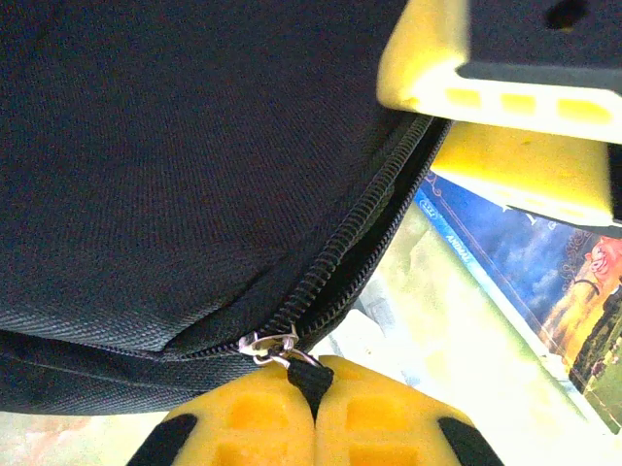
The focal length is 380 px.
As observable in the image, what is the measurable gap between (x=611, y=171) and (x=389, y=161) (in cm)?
7.4

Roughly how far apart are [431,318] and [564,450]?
12.7 cm

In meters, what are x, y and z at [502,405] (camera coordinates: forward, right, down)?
(0.224, 0.114, 0.102)

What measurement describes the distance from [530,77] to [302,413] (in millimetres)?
69

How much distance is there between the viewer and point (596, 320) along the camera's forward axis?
0.765ft

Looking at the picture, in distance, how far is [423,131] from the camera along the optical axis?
0.331 feet

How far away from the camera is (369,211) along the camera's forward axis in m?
0.093

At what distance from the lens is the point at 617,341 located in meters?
0.237

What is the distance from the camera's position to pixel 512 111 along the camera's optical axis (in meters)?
0.077

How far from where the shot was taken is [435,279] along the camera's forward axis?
0.711 ft

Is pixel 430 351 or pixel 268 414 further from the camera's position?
pixel 430 351

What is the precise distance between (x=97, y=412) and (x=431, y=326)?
0.538 feet

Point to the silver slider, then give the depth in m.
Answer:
[267,345], 0.080 m

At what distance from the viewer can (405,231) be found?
21.3 centimetres

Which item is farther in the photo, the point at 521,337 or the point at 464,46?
the point at 521,337

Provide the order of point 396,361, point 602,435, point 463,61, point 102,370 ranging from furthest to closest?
point 602,435 → point 396,361 → point 102,370 → point 463,61

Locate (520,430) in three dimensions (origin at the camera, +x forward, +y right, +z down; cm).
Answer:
(22.6, 12.5, 11.9)

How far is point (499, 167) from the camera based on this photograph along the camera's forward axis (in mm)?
131
